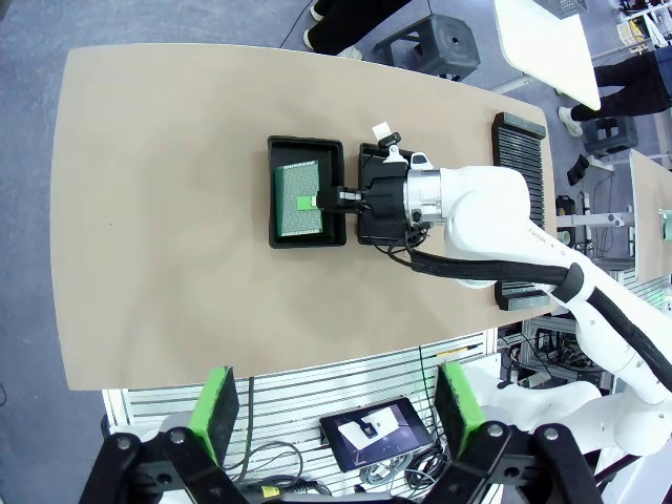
From where the picture was taken, pixel column 373, row 56 is about 170.7 centimetres away.
Compared with pixel column 120, row 245, pixel column 424, row 278 is farther from the lens by 23.7 centimetres.
Of pixel column 171, row 368 and pixel column 395, row 60, nearest the camera position is pixel column 171, row 368.
